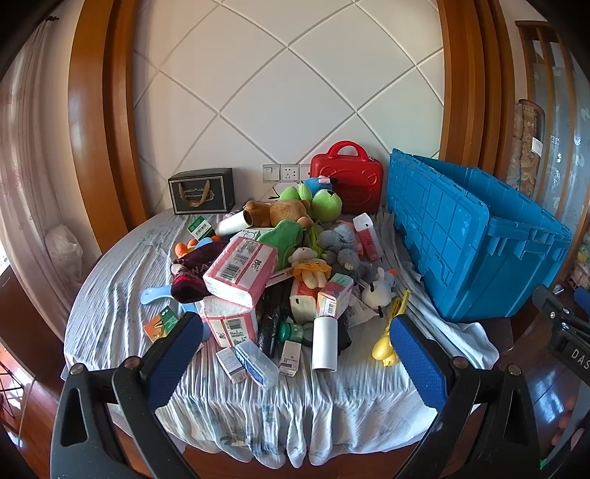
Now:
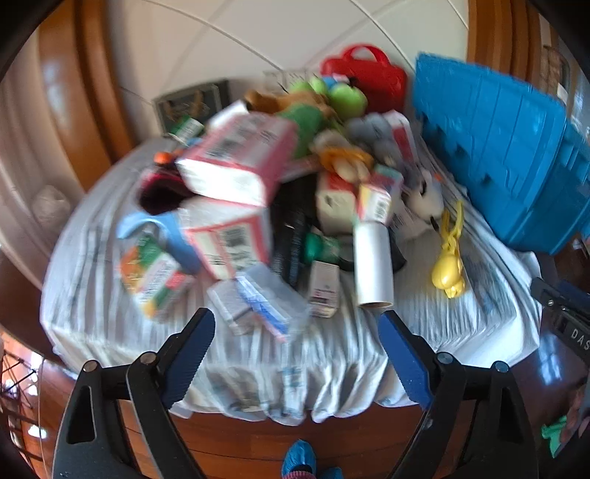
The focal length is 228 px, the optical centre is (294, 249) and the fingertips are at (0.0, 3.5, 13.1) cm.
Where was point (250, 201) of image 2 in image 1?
[244, 304]
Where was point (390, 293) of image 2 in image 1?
[334, 362]
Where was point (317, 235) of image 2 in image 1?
[288, 324]
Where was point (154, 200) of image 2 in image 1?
[180, 293]
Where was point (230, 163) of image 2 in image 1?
[232, 283]
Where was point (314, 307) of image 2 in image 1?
[283, 369]
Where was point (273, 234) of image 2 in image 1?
[258, 323]
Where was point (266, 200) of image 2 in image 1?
[253, 305]
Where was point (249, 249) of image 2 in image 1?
[242, 331]
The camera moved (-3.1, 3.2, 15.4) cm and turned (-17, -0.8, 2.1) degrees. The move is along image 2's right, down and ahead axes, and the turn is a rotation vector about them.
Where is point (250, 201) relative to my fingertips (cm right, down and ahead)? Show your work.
Same point in image 1: (244, 304)
Lens distortion: too large to triangulate
Depth ≈ 22.4 cm
Right of the camera ≈ -4.5 cm
Down from the camera ≈ -4.8 cm
From the fingertips = (right, down, depth) − fingertips = (-4.5, -4.8, 22.4) − (0.0, 3.5, 13.1) = (-4.5, -8.3, 9.3) cm
If I closed now, would that point be between the fingertips? no
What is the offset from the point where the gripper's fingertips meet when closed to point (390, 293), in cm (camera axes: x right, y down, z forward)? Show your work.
Same point in image 1: (334, 362)
Lens distortion: significant, but it mostly cancels in the depth
Corrected for the turn = (334, 362) rotated by (17, 0.8, -2.1) degrees = (336, 285)
Disparity in x = 336 − 390 = -54 px
Pixels from centre = 336 − 294 = 42 px
Depth = (focal length × move right − pixels from centre × move ahead) ÷ disparity = (228 × (-3.1) − 42 × 15.4) ÷ (-54) = (-706.8 − 646.8) ÷ (-54) = -1353.6 ÷ (-54) = 25.1 cm
Right of the camera ≈ 11.4 cm
Down from the camera ≈ 5.3 cm
From the fingertips = (right, down, depth) − fingertips = (11.4, 5.3, 25.1) − (0.0, 3.5, 13.1) = (11.4, 1.8, 12.0) cm
If I closed now, would that point be between the fingertips? no
